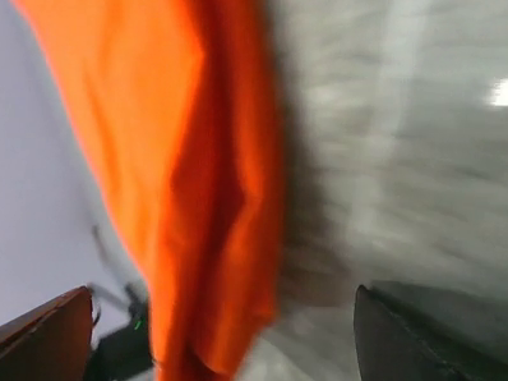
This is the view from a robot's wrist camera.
Exercise: find the lateral displacement from the fingertips to the orange cloth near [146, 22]. Left 2.4 centimetres.
Looking down the gripper's axis, how far ahead of the tips is the orange cloth? 6.6 centimetres.
